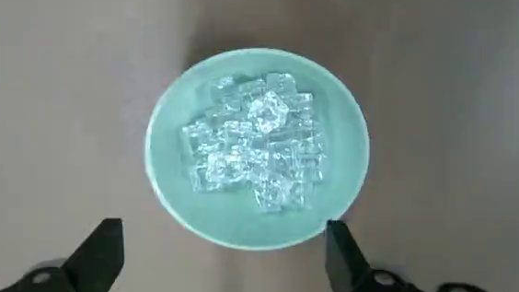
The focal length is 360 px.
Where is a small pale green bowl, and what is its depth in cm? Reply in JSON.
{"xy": [226, 219], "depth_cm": 25.1}
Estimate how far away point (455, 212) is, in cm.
28.3
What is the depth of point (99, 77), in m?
0.254
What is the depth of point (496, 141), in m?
0.264
